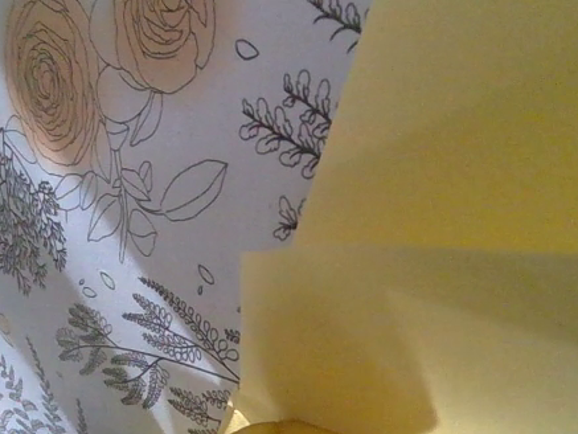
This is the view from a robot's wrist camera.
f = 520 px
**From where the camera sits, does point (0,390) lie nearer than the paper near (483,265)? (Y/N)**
N.

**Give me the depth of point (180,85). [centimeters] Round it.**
Approximately 9 centimeters.

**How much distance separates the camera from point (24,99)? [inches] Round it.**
The depth is 5 inches.

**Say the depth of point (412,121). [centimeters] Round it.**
The depth is 6 centimeters.

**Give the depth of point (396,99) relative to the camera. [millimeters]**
That's 64 millimeters.

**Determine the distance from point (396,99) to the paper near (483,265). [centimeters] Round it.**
I get 2 centimeters.

